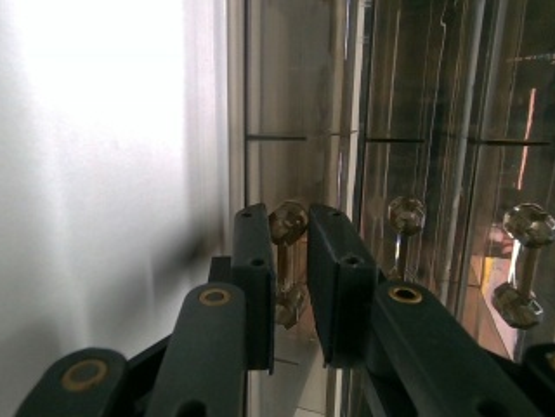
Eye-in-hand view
1. What's the depth of point 113,202 in this frame in cm?
7.2
2. Which is farther out, point 151,216 or point 37,365?
point 151,216
3. From this vantage point, how far off is point 283,44 in cm?
10.2
4. Distance from camera to point 177,341: does it exceed 7 cm?
no
5. I need to know: is point 104,134 over 20 cm from the camera?
no
6. Range to point 236,284 in cm?
7.3
